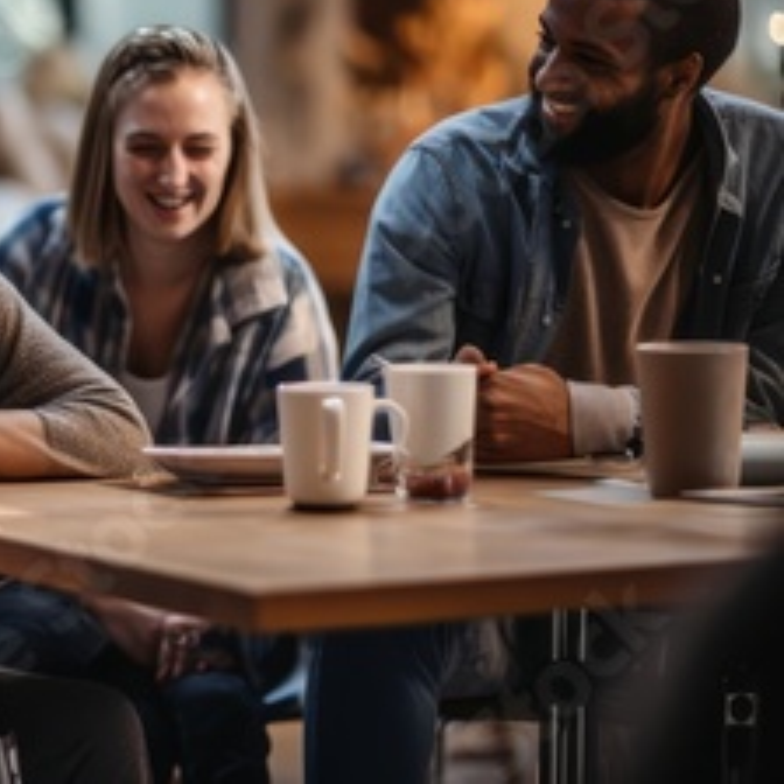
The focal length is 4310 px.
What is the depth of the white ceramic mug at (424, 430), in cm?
422.3
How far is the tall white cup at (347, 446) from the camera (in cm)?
409.5
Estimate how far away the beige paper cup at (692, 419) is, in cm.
428.0
